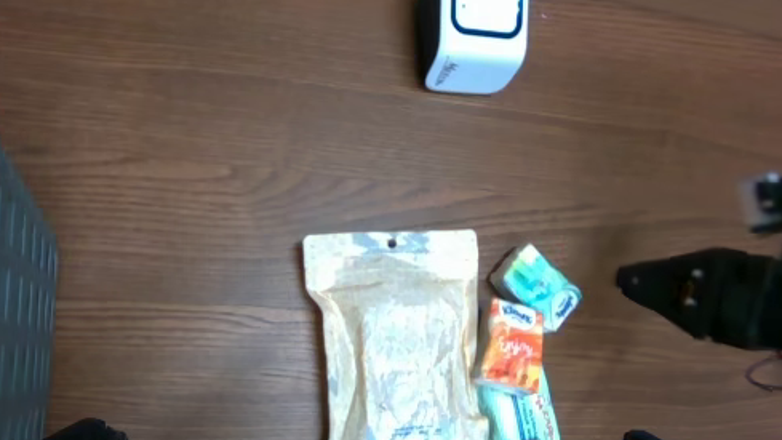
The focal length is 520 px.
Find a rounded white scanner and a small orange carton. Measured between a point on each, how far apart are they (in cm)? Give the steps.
Rounded white scanner: pixel (475, 8), depth ~ 46.7 cm
Small orange carton: pixel (514, 351), depth ~ 44.1 cm
Difference across the image ~ 30.6 cm
Depth difference = 46.7 - 44.1 = 2.6 cm
Total distance = sqrt(difference across the image**2 + depth difference**2) = sqrt(30.6**2 + 2.6**2) = 30.7 cm
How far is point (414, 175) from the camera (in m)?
0.50
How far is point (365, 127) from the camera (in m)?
0.50
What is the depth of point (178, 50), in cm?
46.1
